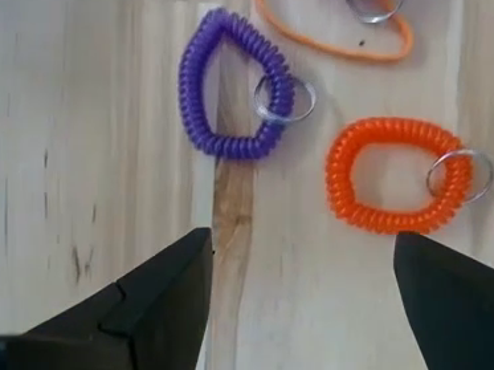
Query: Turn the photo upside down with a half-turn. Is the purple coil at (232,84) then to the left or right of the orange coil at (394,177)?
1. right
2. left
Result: 1. right
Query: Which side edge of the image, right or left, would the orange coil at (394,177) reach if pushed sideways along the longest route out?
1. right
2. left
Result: 2. left
